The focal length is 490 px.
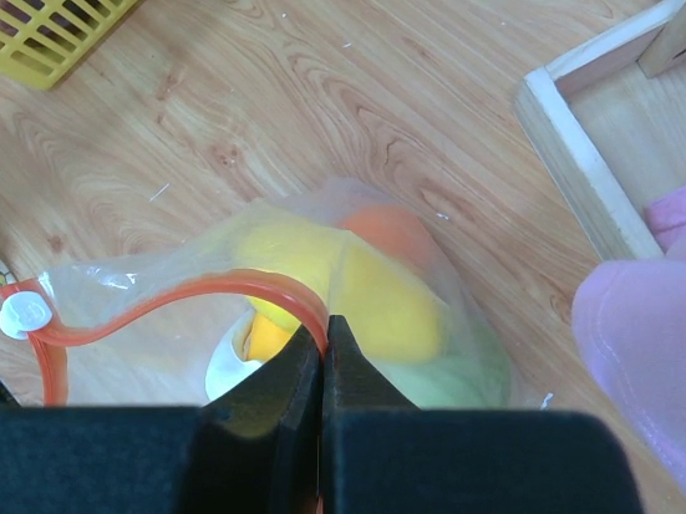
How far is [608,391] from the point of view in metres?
0.166

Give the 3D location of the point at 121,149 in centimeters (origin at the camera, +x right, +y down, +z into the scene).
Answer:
(-19.3, -9.3, 42.2)

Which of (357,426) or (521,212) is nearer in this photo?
(357,426)

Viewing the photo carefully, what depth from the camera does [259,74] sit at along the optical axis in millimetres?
410

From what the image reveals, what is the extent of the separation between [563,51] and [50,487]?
0.424 meters

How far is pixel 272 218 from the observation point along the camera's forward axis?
0.381 metres

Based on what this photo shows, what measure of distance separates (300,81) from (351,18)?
6.8cm

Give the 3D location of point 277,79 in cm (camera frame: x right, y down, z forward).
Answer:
(-5.5, -14.9, 40.6)

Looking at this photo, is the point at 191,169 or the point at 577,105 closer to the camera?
the point at 577,105

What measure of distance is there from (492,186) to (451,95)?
8.0 centimetres

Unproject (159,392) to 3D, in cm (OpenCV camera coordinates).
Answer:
(-14.6, 10.8, 38.4)

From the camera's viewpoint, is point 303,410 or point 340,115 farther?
point 340,115

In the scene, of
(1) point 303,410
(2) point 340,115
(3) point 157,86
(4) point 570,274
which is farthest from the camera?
(3) point 157,86

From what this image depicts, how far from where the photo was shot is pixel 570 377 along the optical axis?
13.21 inches

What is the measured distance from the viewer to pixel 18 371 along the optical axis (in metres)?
0.408

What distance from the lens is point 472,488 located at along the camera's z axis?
30 millimetres

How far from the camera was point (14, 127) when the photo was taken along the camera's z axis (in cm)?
44.4

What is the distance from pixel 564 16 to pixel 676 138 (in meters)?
0.126

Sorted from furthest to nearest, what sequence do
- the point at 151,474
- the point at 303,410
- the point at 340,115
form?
the point at 340,115, the point at 303,410, the point at 151,474

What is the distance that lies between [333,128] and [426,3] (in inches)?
5.06

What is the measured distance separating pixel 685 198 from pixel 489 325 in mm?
159

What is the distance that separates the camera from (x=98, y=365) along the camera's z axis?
0.396 metres

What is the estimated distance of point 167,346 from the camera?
38.9 cm
